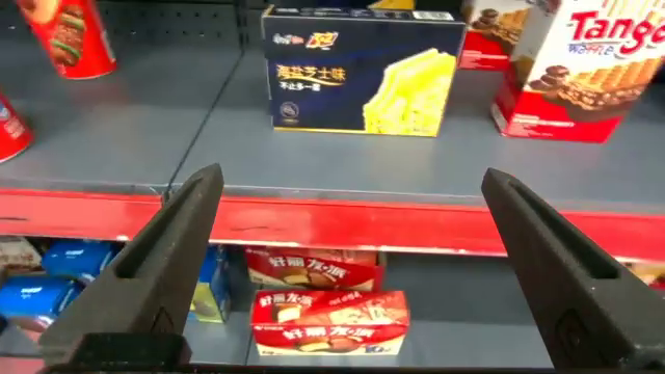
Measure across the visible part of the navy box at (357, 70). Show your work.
Real size ~ 16.7 cm
Endpoints: (267, 67), (453, 74)
Size in the image = sqrt((453 - 267)**2 + (74 - 67)**2) = 186 px
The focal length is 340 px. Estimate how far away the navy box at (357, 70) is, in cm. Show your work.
Depth = focal length * real size / size in the image = 340 * 16.7 / 186 = 30.5 cm
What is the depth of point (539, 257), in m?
0.090
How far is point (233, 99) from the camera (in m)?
0.373
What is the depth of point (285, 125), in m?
0.334
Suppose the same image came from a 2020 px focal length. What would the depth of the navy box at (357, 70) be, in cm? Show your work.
Depth = focal length * real size / size in the image = 2020 * 16.7 / 186 = 181.4 cm
